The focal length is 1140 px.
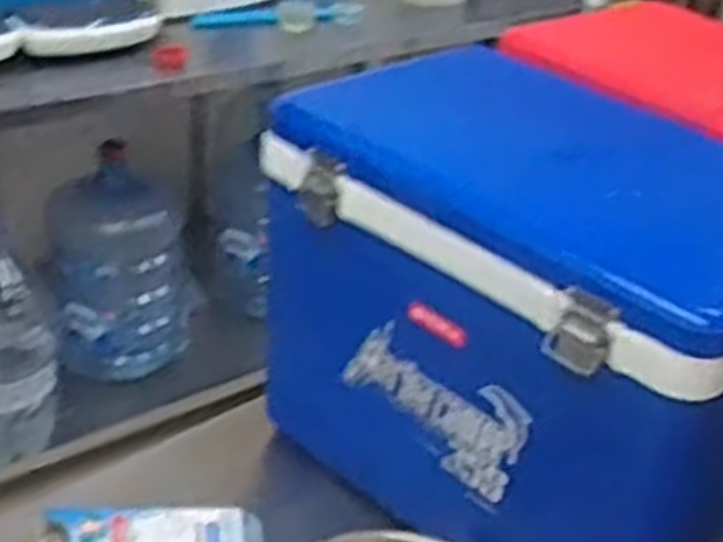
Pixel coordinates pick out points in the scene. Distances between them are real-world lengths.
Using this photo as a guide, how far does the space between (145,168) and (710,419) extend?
1.674m

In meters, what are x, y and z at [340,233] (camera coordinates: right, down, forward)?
(-0.019, -0.034, 1.033)

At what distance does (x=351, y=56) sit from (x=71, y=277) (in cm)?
71.9

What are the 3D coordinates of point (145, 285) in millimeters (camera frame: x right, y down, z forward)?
(-438, 30, 2344)

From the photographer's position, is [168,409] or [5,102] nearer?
[5,102]

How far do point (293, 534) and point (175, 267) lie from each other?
1189 mm

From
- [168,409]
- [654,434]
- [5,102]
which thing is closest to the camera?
[654,434]

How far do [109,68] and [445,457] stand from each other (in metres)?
1.281

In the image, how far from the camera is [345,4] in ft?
7.588

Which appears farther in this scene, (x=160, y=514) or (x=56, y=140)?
(x=56, y=140)

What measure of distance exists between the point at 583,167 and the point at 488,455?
283 mm

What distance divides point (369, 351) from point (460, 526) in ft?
0.594

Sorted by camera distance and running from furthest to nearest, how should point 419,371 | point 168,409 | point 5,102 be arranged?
point 168,409 → point 5,102 → point 419,371

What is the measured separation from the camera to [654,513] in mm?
963

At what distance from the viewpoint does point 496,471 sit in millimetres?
988

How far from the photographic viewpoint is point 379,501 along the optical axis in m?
1.117

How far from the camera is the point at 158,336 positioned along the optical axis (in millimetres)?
2429

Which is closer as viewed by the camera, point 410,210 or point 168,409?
point 410,210

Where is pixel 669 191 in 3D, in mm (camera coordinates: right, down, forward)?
(282, -72, 1031)

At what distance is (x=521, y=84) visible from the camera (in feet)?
3.759

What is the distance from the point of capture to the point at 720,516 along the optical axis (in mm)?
968

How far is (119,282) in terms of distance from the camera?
90.29 inches

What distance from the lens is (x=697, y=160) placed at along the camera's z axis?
1.046 m
